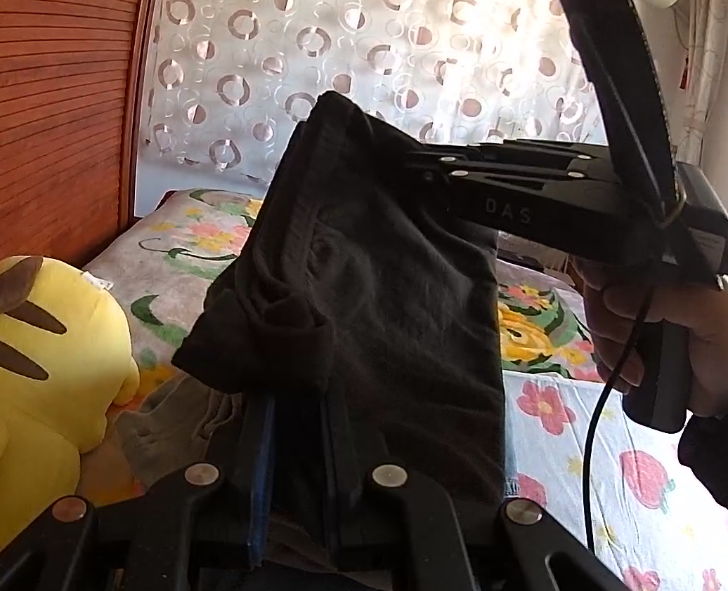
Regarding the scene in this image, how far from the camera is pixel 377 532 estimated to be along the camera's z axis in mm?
69

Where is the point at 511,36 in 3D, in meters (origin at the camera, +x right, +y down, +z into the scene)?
(0.704, -1.151, 1.673)

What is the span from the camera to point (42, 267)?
15.22 inches

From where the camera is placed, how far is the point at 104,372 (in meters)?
0.428

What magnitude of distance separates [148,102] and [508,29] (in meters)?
1.658

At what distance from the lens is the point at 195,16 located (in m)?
1.519

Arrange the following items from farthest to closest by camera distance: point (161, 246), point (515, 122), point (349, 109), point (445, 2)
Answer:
point (515, 122) > point (445, 2) > point (161, 246) > point (349, 109)

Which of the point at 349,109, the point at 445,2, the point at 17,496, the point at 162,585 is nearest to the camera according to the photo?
the point at 162,585

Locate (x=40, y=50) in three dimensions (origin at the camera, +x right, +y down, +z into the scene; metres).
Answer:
(-0.507, -0.406, 0.490)

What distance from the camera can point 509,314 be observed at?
3.862 feet

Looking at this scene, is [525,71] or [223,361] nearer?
[223,361]

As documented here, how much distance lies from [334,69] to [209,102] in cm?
56.5

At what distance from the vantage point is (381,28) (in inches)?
64.69

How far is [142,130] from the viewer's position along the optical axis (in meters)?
1.722

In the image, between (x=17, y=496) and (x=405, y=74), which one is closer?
(x=17, y=496)

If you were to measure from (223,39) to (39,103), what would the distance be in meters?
1.299

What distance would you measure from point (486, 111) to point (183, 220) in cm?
146.4

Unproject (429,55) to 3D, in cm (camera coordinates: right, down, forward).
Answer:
(31.7, -104.1, 171.6)

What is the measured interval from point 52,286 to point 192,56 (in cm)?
164.4

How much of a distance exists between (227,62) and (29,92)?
1.321 metres

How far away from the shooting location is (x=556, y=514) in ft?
0.896

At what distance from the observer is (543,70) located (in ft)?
5.700

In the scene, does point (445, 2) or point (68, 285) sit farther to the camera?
point (445, 2)
